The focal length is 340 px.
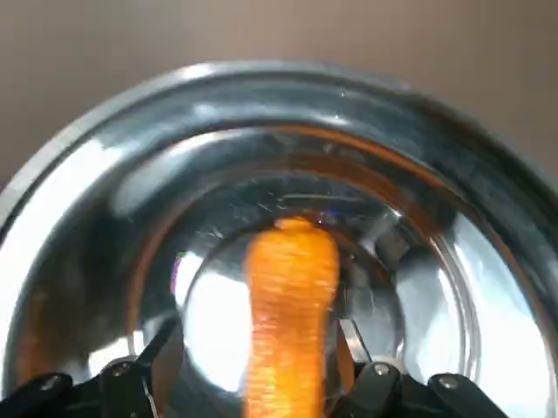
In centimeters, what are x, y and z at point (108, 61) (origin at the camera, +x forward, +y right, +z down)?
(26.2, -13.4, -11.7)

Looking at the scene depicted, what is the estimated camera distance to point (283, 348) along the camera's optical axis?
168mm

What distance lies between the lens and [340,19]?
238mm

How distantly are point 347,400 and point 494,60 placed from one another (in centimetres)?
23.7

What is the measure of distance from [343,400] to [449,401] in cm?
3.0

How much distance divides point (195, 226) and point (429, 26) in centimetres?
20.5

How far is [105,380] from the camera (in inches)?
3.79

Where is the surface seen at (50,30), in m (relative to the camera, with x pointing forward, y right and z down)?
(0.269, -0.185, -0.145)

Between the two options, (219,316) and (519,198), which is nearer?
(519,198)

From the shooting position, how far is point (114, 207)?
16.8cm

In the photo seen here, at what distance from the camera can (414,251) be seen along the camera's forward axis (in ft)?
0.641

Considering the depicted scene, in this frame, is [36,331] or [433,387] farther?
[36,331]

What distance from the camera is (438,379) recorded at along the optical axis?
0.099m

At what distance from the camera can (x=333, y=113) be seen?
156 millimetres

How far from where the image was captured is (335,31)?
0.783 ft

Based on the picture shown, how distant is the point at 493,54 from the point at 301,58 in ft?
0.418

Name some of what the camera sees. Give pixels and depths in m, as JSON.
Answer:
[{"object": "orange corn", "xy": [292, 297], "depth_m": 0.166}]

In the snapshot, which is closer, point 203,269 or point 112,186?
point 112,186
